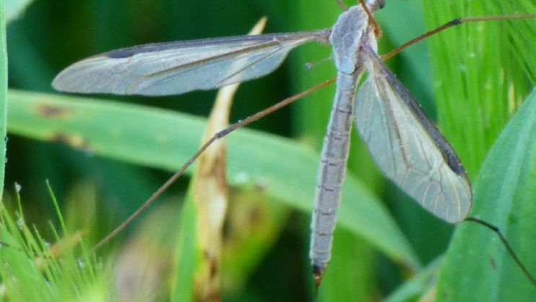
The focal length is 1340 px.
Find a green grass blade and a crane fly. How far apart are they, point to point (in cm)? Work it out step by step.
Green grass blade: at (183, 141), depth ≈ 9.4 cm
Crane fly: at (364, 103), depth ≈ 8.9 cm
Gap across the image ≈ 1.3 cm
Depth gap = 9.4 - 8.9 = 0.5 cm
Distance = sqrt(gap across the image^2 + depth gap^2) = sqrt(1.3^2 + 0.5^2) = 1.4 cm
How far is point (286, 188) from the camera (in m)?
0.10
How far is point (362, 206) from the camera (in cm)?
9.8
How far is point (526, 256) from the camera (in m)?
0.07
